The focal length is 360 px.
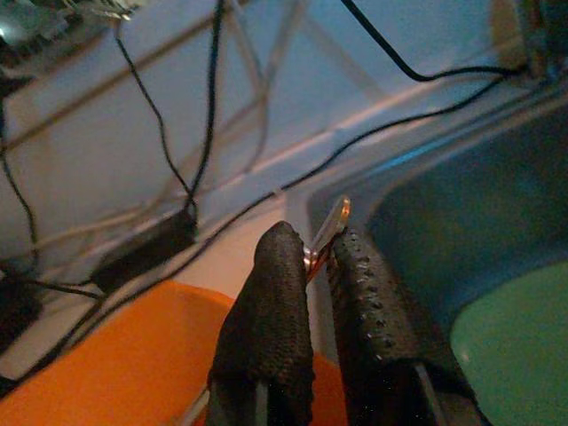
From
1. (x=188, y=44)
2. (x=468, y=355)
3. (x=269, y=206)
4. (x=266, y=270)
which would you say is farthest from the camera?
(x=269, y=206)

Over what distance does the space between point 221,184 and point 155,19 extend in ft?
0.610

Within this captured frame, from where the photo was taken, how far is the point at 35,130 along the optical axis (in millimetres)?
407

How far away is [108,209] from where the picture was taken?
18.04 inches

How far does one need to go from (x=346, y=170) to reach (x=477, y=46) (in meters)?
0.185

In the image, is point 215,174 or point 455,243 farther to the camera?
point 215,174

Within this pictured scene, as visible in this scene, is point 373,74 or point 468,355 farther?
point 373,74

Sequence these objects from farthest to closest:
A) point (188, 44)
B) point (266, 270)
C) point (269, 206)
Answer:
point (269, 206) > point (188, 44) > point (266, 270)

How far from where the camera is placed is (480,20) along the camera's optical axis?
1.164ft

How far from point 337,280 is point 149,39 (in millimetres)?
367

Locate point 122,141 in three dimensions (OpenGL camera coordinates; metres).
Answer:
(-0.186, 0.085, -0.411)

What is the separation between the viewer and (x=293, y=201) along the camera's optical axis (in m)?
0.389

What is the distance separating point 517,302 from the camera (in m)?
0.332

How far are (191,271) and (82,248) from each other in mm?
209

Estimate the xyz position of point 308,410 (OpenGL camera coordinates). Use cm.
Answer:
(0.4, -3.3, -6.0)

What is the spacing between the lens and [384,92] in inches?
15.33

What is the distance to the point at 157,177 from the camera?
1.424ft

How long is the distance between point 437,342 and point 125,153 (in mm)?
426

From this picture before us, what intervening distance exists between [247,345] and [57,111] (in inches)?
17.17

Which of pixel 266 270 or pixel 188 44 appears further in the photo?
pixel 188 44

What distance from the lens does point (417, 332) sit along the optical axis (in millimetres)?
61

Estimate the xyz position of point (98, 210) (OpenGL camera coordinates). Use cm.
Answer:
(-23.8, 0.7, -45.9)

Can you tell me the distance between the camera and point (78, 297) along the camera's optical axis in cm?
47.1
